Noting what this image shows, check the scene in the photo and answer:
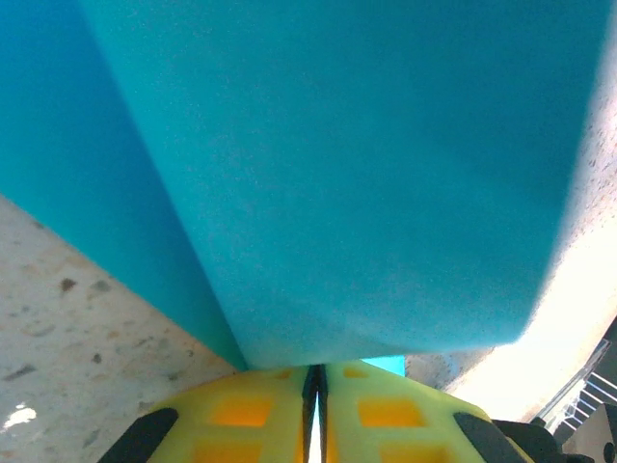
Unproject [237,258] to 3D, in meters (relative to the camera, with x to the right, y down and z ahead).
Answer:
(-0.012, 0.005, 0.065)

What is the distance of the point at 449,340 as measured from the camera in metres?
0.074

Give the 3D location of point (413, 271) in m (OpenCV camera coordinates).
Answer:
(0.019, 0.007, 0.066)

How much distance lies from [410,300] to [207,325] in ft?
0.123

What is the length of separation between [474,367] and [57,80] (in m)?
0.198

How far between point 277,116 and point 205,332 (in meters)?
0.041

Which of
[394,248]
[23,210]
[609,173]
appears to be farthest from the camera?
[609,173]

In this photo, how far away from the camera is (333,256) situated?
0.212ft

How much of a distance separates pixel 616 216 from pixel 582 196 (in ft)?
0.272

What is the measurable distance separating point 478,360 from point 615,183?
11.5 cm

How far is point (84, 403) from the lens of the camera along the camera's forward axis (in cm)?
5.9

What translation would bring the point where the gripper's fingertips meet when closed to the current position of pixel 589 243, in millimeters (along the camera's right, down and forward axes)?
(160, -27, 121)

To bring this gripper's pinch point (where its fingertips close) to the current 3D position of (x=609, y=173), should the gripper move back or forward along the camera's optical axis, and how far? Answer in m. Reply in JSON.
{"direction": "forward", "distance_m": 0.082}

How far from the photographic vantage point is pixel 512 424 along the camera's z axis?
12.8cm

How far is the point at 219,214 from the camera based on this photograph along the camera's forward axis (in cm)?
6.0

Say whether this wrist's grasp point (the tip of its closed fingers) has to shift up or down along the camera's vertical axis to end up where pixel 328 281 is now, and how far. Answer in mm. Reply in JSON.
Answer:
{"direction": "up", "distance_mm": 25}

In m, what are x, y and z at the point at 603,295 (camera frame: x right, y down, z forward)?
(0.261, 0.057, 0.329)

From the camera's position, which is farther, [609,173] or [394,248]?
[609,173]

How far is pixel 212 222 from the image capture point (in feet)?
0.199

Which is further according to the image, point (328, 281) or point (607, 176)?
point (607, 176)

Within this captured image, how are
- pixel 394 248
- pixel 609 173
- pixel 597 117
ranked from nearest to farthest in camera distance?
pixel 394 248 < pixel 597 117 < pixel 609 173

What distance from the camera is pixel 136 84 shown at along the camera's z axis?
48mm

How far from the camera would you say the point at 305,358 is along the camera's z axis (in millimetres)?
76

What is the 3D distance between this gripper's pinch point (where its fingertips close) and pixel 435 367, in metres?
0.076

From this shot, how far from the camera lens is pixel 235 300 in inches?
2.75

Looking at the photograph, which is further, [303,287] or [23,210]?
[303,287]
